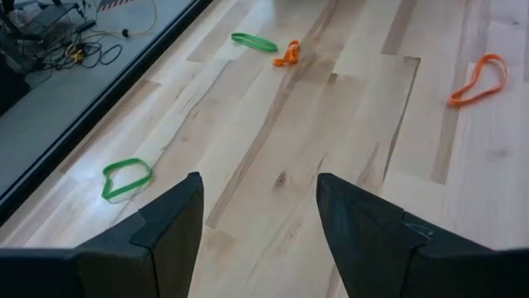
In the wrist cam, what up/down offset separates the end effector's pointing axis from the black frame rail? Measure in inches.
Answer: 5.5 inches down.
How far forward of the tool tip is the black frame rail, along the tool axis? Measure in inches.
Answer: 7.8 inches.
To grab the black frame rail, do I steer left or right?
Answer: Left.
